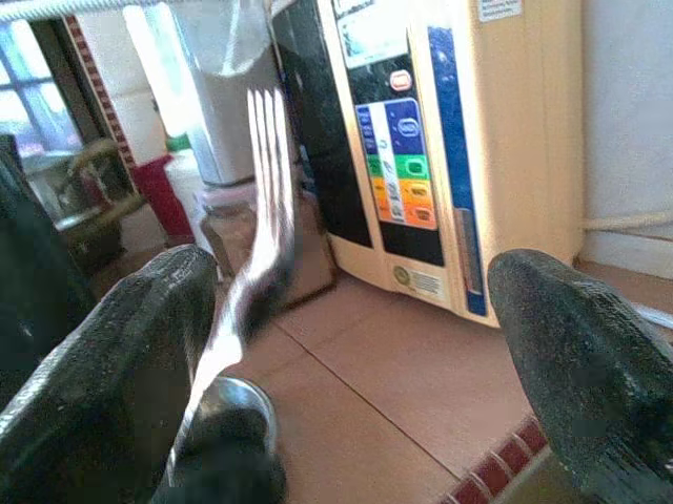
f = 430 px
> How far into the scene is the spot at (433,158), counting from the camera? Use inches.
11.8 in
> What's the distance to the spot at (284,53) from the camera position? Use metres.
0.413 m
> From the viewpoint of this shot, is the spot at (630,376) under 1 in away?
No
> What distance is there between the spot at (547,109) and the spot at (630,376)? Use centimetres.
27.7 cm
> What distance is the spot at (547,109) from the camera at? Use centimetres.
28.7 cm
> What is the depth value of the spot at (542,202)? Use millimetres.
306 mm
